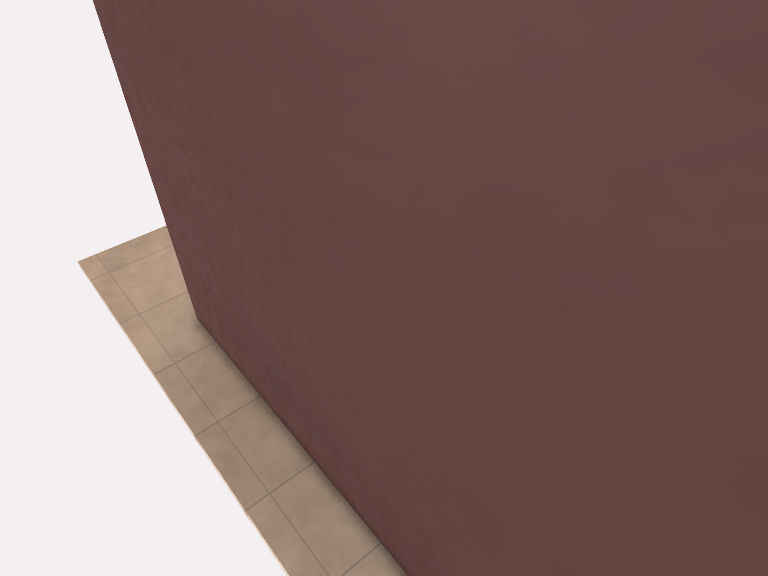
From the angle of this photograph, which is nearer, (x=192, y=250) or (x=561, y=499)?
(x=561, y=499)

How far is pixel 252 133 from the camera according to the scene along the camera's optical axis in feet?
3.24

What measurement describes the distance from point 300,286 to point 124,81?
82.1 centimetres

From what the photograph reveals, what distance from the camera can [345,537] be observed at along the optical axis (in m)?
1.54

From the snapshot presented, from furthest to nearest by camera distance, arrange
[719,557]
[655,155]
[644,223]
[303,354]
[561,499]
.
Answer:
1. [303,354]
2. [561,499]
3. [719,557]
4. [644,223]
5. [655,155]

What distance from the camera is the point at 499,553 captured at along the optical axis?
3.171ft

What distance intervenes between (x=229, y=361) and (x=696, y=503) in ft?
5.53

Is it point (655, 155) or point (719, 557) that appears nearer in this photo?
point (655, 155)

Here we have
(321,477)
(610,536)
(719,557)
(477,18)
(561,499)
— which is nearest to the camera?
(477,18)

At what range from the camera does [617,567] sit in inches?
27.98

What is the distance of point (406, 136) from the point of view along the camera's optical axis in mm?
654

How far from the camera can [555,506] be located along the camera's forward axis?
0.76 meters

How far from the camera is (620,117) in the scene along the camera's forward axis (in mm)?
437

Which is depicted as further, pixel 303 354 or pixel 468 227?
pixel 303 354

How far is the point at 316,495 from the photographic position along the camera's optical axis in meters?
1.63

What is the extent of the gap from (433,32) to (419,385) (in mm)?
554

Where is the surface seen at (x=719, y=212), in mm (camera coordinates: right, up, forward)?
(247, 56, 410)

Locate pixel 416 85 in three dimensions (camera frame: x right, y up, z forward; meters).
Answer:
(0.035, 0.219, 0.602)

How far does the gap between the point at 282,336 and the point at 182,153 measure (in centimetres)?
51.0

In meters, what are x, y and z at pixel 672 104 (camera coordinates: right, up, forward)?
(0.208, 0.133, 0.401)

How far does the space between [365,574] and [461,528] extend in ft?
1.83

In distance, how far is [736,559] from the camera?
21.56 inches

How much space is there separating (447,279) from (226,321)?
4.017 ft
